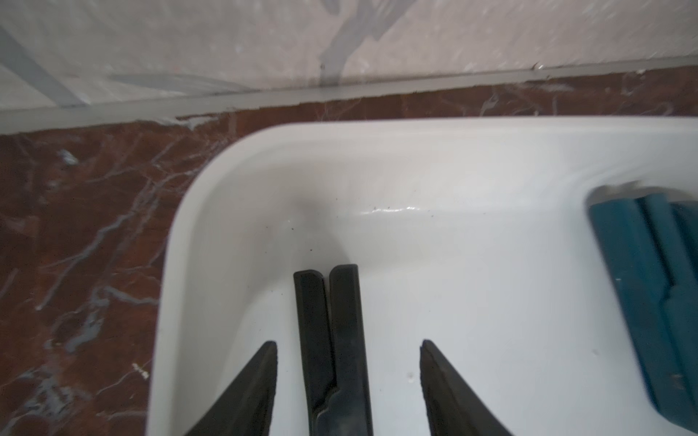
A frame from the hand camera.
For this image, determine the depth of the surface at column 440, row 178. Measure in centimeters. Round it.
About 15 centimeters.

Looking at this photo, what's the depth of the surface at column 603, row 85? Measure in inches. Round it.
About 9 inches.

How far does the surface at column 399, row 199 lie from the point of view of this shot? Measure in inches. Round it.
About 6 inches.

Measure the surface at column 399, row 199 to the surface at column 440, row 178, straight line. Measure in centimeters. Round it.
About 3 centimeters.

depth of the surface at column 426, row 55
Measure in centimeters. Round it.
About 21 centimeters.

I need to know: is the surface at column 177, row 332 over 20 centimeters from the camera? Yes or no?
No.

